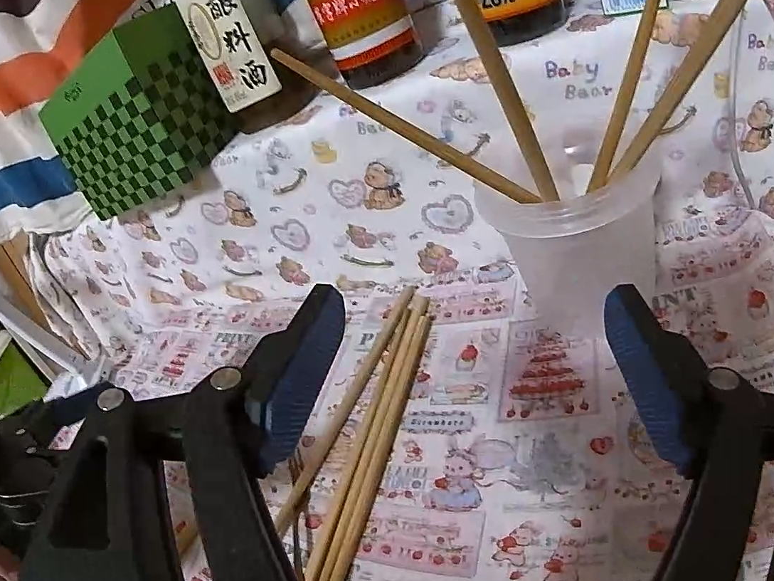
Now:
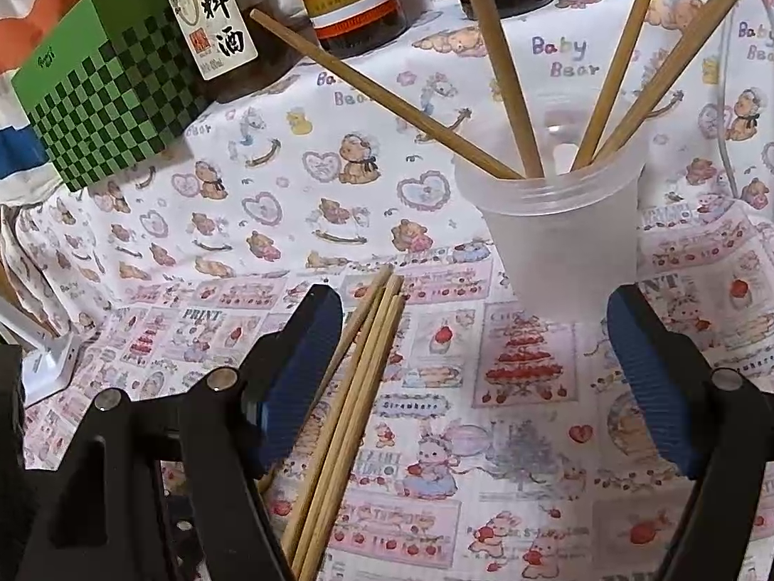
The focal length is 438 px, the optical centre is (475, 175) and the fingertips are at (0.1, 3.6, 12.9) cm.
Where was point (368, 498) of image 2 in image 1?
[396, 510]
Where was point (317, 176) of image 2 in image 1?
[343, 203]
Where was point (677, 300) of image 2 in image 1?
[696, 312]
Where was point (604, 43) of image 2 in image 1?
[615, 63]
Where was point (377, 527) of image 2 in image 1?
[404, 539]
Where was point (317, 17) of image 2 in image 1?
[336, 49]
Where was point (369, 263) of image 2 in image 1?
[396, 285]
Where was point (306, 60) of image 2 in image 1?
[325, 93]
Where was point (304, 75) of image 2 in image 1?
[326, 105]
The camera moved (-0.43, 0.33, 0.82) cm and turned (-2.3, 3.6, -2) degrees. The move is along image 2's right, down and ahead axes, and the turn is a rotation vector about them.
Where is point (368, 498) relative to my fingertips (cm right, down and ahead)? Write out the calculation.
Same point in image 1: (396, 510)
Lens distortion: too large to triangulate
Depth by eye ≈ 16.6 cm
Right of the camera ≈ -5.2 cm
Down from the camera ≈ 15.8 cm
From the fingertips = (right, down, depth) - fingertips = (-5.2, 15.8, 16.6) - (0.1, 3.6, 12.9) = (-5.3, 12.2, 3.7) cm
Between the fingers? no
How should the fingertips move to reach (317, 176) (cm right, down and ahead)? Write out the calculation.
Same point in image 1: (343, 203)
Lens distortion: small
Without the rotation = (343, 203) rotated by (2.3, -3.6, 2) degrees = (312, 181)
Parallax in x = 312 - 317 = -5 px, too small to triangulate
Depth by eye ≈ 29.2 cm
Right of the camera ≈ -11.1 cm
Down from the camera ≈ 0.1 cm
From the fingertips = (right, down, depth) - fingertips = (-11.1, 0.1, 29.2) - (0.1, 3.6, 12.9) = (-11.2, -3.5, 16.3) cm
Between the fingers? no
